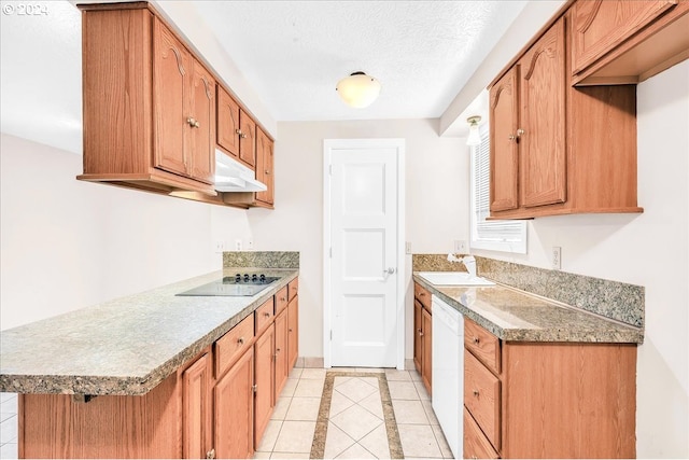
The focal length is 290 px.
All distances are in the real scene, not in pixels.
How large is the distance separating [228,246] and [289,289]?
841 millimetres

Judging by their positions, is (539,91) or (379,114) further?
(379,114)

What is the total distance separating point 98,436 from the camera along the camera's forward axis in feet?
2.85

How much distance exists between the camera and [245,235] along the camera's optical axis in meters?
2.89

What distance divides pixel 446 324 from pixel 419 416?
0.84 metres

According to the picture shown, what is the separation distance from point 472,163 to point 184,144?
2.43 metres

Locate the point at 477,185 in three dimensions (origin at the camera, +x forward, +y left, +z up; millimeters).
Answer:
(2697, -1240, 412)

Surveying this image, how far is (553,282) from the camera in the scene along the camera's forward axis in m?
1.62

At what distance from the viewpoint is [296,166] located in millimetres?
2920

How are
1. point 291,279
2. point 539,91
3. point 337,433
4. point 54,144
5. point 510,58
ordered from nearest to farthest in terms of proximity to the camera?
1. point 539,91
2. point 510,58
3. point 337,433
4. point 291,279
5. point 54,144

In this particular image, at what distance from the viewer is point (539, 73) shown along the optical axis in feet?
4.33

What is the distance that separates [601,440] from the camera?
1.11 metres

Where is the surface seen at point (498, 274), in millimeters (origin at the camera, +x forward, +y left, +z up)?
(2232, -1193, -341)

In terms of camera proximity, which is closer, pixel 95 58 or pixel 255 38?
pixel 95 58

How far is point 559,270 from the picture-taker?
1586 mm

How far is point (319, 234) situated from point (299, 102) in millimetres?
1211

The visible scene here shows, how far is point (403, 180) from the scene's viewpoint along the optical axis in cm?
280

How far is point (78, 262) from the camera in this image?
360cm

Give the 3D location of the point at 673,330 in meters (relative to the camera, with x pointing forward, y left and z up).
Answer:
(0.99, -1.12, -0.34)

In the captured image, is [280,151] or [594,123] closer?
[594,123]

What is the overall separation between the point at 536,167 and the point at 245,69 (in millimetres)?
1894

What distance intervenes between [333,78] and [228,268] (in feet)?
6.53

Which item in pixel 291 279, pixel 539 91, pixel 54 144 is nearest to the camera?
pixel 539 91
